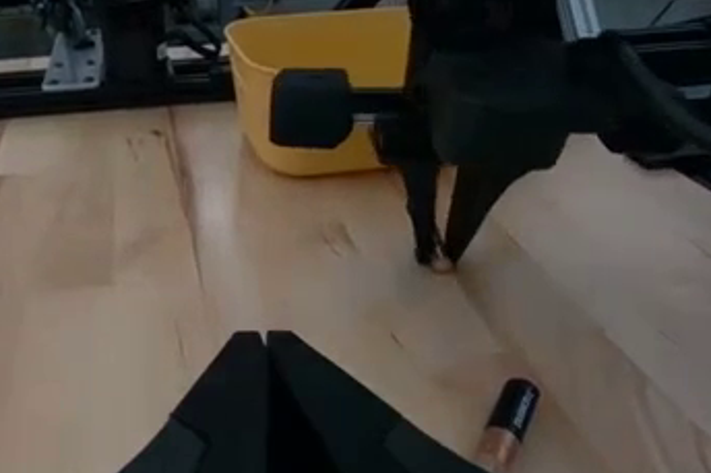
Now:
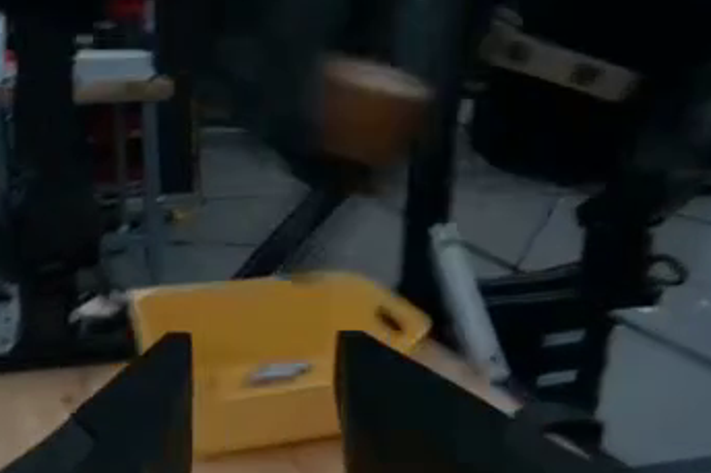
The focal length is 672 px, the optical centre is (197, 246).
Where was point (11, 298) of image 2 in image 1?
[94, 44]
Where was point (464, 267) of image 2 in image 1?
[592, 2]
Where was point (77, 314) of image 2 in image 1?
[164, 53]
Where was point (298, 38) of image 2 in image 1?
out of view
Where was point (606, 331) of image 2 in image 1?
out of view
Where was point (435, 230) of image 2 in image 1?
out of view
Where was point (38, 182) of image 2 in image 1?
out of view
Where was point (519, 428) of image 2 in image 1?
on the gripper
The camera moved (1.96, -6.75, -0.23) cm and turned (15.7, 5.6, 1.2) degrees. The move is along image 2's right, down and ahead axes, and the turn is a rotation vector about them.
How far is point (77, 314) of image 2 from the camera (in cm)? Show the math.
Same point in image 1: (164, 53)
Lens distortion: small
Without the rotation = (164, 53) rotated by (-15.7, -5.6, -1.2) degrees = (98, 243)
Parallax in y = 243 − 314 = -71 px
Pixels from centre = 243 − 246 = -3 px
Depth = (focal length × move down − pixels from centre × move ahead) ÷ parallax = (672 × (-6.75) − (-3) × (-0.23)) ÷ (-71) = (-4536 − 0.69) ÷ (-71) = -4536.69 ÷ (-71) = 63.9 cm
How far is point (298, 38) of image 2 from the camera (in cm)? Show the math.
Same point in image 1: out of view, so can't triangulate
Estimated depth ≈ 12.8 cm
